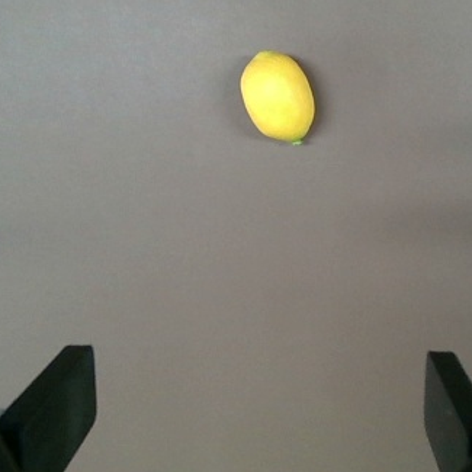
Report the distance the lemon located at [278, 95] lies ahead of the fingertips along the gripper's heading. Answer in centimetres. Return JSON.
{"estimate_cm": 34.8}

